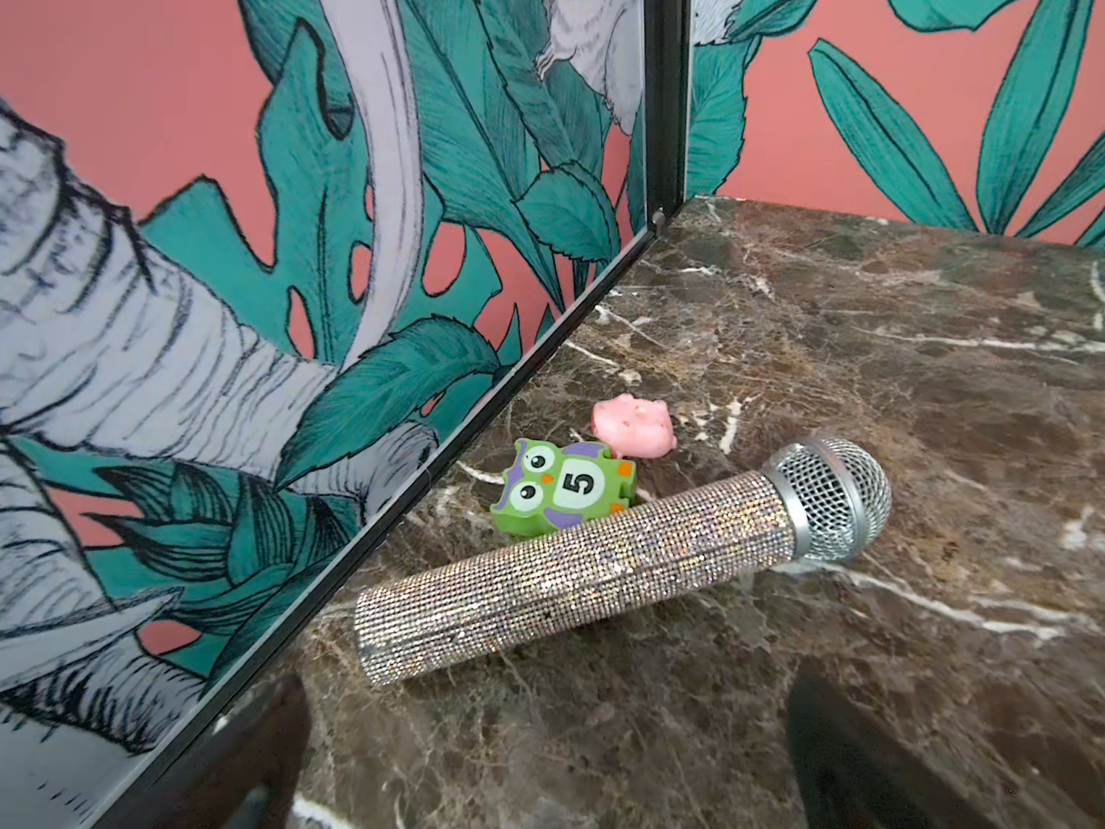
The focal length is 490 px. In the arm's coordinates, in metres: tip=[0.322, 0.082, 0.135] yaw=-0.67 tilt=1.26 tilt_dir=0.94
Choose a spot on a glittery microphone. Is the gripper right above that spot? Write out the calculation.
Glittery microphone: at (578, 580)
Spot straight below the gripper: (584, 819)
Error right in the picture: about 0.006 m
Error up in the picture: about 0.067 m
Picture right, in the arm's axes = (cos(yaw), sin(yaw)) = (cos(-0.67), sin(-0.67)) = (0.784, -0.621)
Picture up, in the arm's axes = (-sin(yaw), cos(yaw)) = (0.621, 0.784)
Move = error right * picture right + error up * picture up = 0.006 * (0.784, -0.621) + 0.067 * (0.621, 0.784) = (0.046, 0.049) m
Goal = tip + move = (0.322, 0.082) + (0.046, 0.049) = (0.368, 0.131) m
Distance to move = sqrt(0.046^2 + 0.049^2) = 0.067 m
Lined up (within 0.02 m)? 0.067 >= 0.02, so no
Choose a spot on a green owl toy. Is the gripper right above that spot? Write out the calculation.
Green owl toy: at (562, 489)
Spot straight below the gripper: (584, 819)
Error right in the picture: about -0.001 m
Error up in the picture: about 0.125 m
Picture right, in the arm's axes = (cos(yaw), sin(yaw)) = (cos(-0.67), sin(-0.67)) = (0.784, -0.621)
Picture up, in the arm's axes = (-sin(yaw), cos(yaw)) = (0.621, 0.784)
Move = error right * picture right + error up * picture up = -0.001 * (0.784, -0.621) + 0.125 * (0.621, 0.784) = (0.077, 0.099) m
Goal = tip + move = (0.322, 0.082) + (0.077, 0.099) = (0.399, 0.181) m
Distance to move = sqrt(0.077^2 + 0.099^2) = 0.125 m
Lined up (within 0.02 m)? 0.125 >= 0.02, so no
